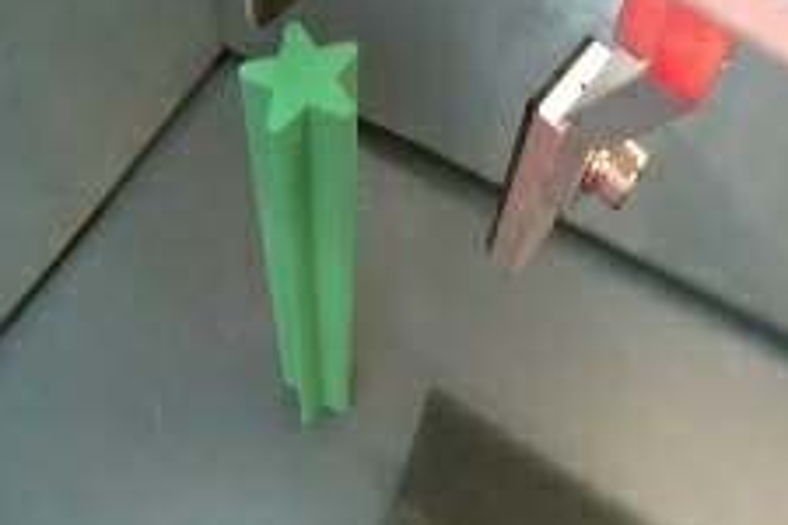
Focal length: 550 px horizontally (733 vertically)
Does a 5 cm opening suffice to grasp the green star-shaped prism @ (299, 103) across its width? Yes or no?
yes
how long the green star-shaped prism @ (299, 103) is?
approximately 12.6 cm
